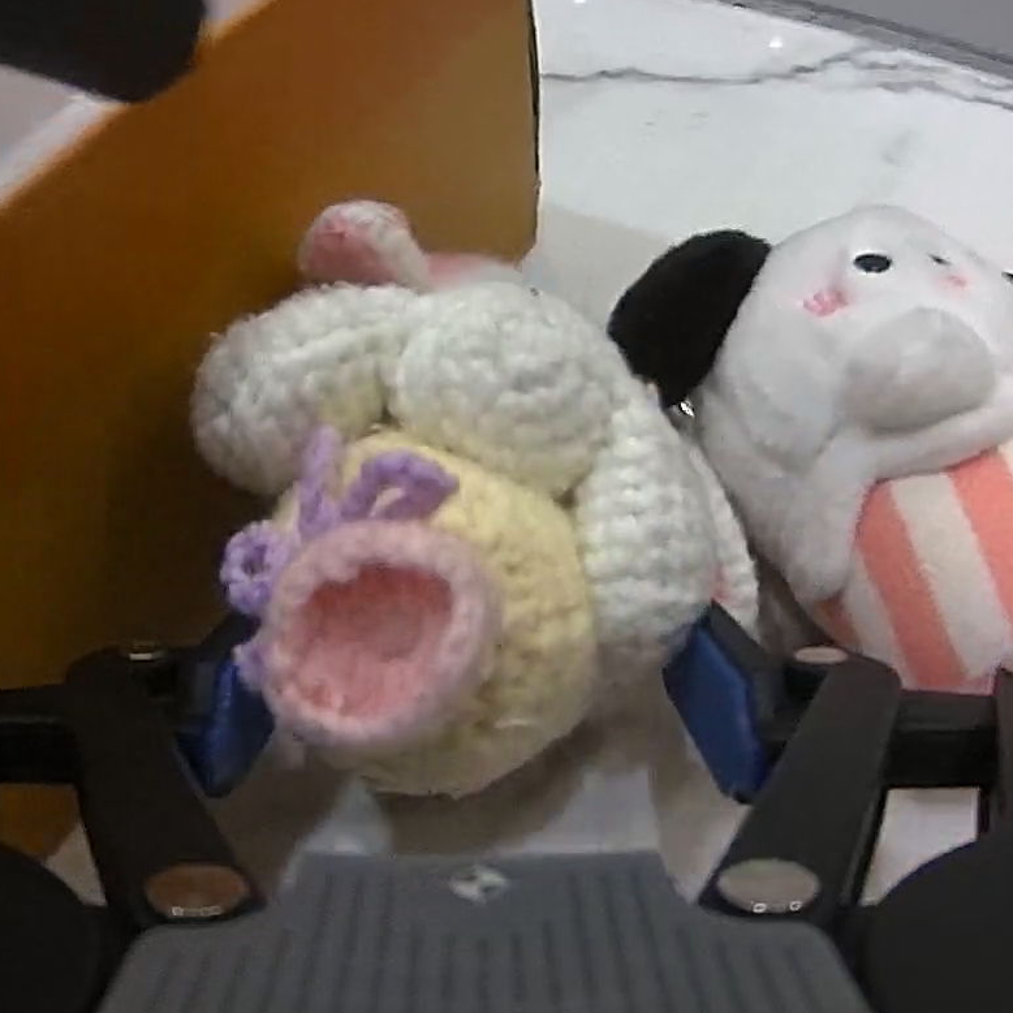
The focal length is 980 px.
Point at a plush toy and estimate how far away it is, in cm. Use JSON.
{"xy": [498, 535], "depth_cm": 10.8}
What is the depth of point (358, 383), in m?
0.119
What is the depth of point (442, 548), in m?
0.101
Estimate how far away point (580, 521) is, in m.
0.115
